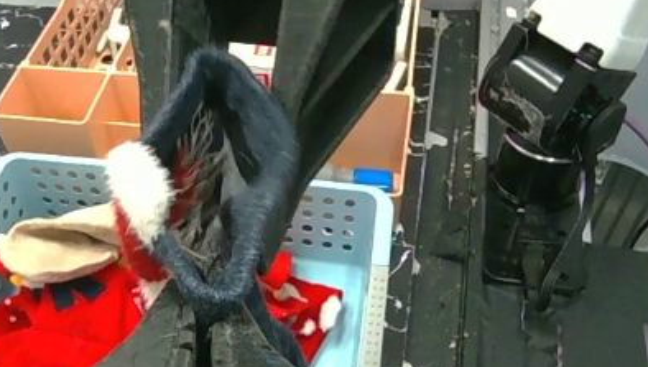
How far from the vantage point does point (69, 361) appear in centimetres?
42.4

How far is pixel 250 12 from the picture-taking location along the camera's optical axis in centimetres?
20.3

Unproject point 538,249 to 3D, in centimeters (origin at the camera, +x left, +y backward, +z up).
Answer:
(-15.5, -55.1, -4.9)

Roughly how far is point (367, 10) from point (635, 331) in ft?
1.365

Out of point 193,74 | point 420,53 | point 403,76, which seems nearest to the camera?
point 193,74

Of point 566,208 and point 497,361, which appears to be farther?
point 566,208

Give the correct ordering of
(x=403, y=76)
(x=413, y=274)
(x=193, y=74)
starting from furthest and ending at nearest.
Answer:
(x=403, y=76) > (x=413, y=274) > (x=193, y=74)

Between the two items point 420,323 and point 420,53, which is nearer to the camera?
point 420,323

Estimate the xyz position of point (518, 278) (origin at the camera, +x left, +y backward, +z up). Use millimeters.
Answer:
(-140, -545, -70)

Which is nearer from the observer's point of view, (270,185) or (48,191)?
(270,185)

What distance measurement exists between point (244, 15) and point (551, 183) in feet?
1.314

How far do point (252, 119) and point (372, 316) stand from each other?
284 millimetres

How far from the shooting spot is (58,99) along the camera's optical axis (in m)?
0.589

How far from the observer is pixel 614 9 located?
1.508ft

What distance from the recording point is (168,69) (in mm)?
162

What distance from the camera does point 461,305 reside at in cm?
54.9

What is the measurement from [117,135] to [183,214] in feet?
1.455

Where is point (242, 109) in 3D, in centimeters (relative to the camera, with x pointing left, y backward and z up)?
(1.9, -15.9, 1.7)

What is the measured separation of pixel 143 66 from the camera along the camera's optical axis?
0.534 ft

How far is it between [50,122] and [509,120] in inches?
13.37

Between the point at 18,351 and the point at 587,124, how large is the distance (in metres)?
0.405

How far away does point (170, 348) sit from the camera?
0.100 m

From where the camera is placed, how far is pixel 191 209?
0.510ft
